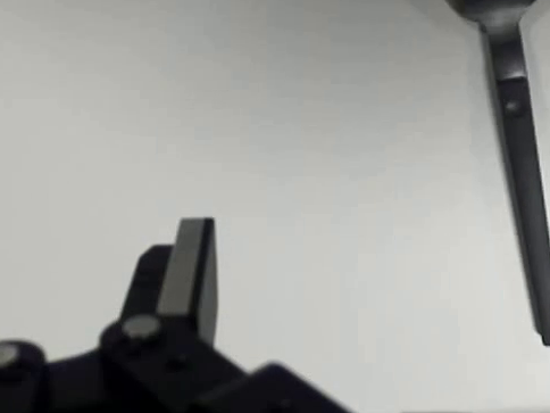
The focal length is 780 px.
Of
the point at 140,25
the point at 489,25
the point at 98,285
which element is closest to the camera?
the point at 489,25

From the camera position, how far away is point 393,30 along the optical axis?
30.3 cm

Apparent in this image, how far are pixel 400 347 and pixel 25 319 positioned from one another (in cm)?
18.2

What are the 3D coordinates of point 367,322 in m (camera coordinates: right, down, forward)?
(0.041, 0.051, 0.349)

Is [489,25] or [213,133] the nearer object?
[489,25]

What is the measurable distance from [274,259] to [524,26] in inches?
5.64

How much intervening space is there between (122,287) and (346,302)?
0.105 m

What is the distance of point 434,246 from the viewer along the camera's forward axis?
0.330 meters

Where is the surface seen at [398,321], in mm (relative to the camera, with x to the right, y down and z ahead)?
(54, 50, 346)

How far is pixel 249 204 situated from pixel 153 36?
0.271 ft

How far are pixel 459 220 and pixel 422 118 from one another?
4.6 centimetres

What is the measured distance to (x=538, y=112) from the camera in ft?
0.992

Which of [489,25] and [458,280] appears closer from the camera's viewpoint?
[489,25]

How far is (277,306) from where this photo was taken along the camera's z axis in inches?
13.97

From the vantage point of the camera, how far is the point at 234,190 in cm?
34.0

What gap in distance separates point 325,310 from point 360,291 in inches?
0.73

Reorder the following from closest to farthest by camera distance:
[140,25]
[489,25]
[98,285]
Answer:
1. [489,25]
2. [140,25]
3. [98,285]

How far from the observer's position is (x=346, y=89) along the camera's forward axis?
0.315 meters

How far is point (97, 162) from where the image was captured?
349 millimetres

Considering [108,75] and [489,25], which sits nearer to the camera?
[489,25]

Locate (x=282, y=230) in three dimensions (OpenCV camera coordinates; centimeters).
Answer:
(0.3, 1.0, 34.2)

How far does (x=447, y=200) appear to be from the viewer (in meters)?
0.322

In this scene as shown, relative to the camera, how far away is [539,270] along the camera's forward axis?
1.041ft
